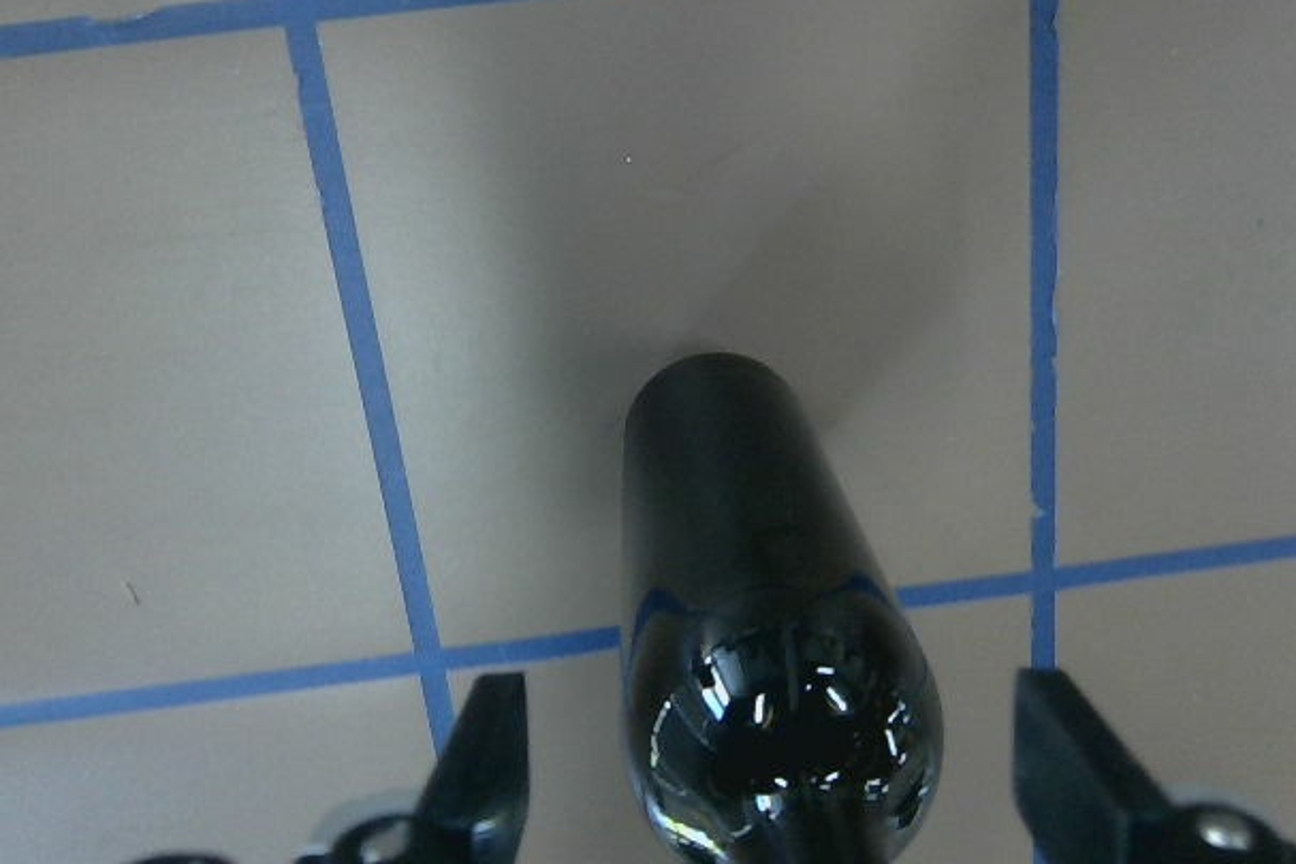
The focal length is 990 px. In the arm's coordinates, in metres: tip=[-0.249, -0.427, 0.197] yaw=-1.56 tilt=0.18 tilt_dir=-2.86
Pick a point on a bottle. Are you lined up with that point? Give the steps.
Bottle: at (780, 698)
Going straight down, the gripper lands at: (745, 607)
Error right in the image ≈ 0.004 m
Error up in the image ≈ -0.009 m
Image right, in the arm's axes = (cos(yaw), sin(yaw)) = (cos(-1.56), sin(-1.56)) = (0.011, -1.000)
Image up, in the arm's axes = (-sin(yaw), cos(yaw)) = (1.000, 0.011)
Move = error right × image right + error up × image up = 0.004 × (0.011, -1.000) + (-0.009) × (1.000, 0.011) = (-0.009, -0.004) m
New position = tip + move = (-0.249, -0.427) + (-0.009, -0.004) = (-0.258, -0.431) m
Length of the move = √((-0.009)² + (-0.004)²) = 0.010 m
Lined up (within 0.02 m)? 0.010 < 0.02, so yes
